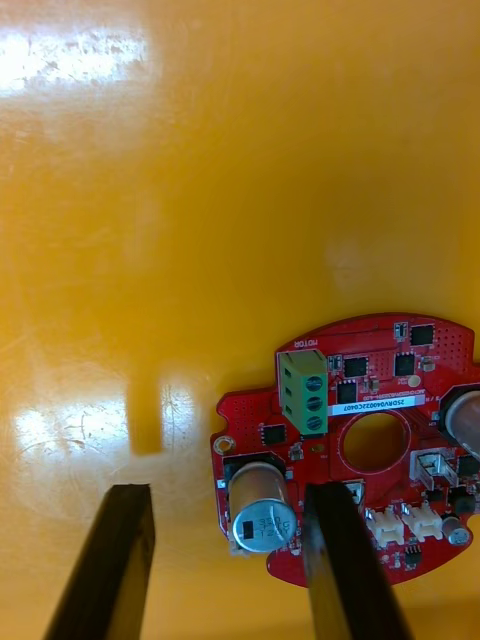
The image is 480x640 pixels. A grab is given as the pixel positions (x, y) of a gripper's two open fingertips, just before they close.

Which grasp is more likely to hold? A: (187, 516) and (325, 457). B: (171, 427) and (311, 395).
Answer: A

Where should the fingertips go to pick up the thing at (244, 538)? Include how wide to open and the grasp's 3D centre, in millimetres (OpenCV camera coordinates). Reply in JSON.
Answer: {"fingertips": [[188, 505], [326, 475]], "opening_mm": 38, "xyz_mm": [7, 49, 106]}

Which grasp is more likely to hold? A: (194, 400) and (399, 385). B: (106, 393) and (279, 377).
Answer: A

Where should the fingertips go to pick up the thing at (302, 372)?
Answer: [[237, 385], [358, 382]]

